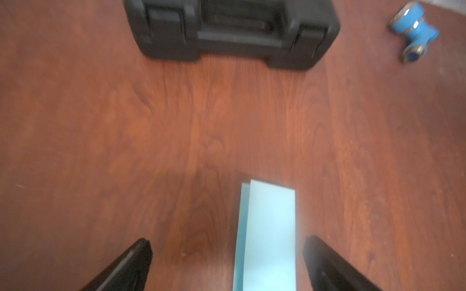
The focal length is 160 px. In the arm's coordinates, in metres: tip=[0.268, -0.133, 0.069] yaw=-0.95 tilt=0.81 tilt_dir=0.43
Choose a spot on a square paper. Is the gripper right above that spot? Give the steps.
Square paper: at (269, 226)
Where the gripper would land: (217, 228)
Error right in the image ≈ 0.045 m
Error up in the image ≈ 0.002 m
Image right, in the arm's axes = (cos(yaw), sin(yaw)) = (cos(-0.95), sin(-0.95)) = (0.582, -0.813)
Image up, in the arm's axes = (-sin(yaw), cos(yaw)) = (0.813, 0.582)
Move = error right * image right + error up * image up = 0.045 * (0.582, -0.813) + 0.002 * (0.813, 0.582) = (0.028, -0.035) m
New position = tip + move = (0.268, -0.133) + (0.028, -0.035) = (0.296, -0.168) m
Distance to move = sqrt(0.028^2 + (-0.035)^2) = 0.045 m
Lined up (within 0.02 m)? 0.045 >= 0.02, so no
